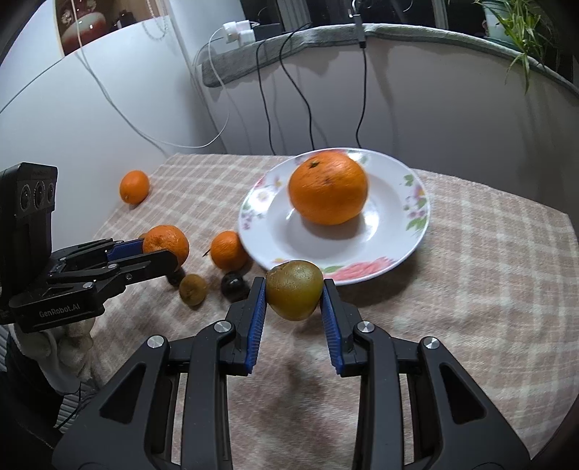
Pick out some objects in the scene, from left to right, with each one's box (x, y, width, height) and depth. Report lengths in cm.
1. large orange fruit: [119, 170, 31, 35]; 34.2 cm
2. large orange fruit: [210, 231, 39, 41]; 18.8 cm
3. dark round fruit: [221, 272, 29, 30]; 17.6 cm
4. white floral plate: [238, 148, 192, 137]; 18.7 cm
5. large orange fruit: [288, 150, 80, 75]; 17.1 cm

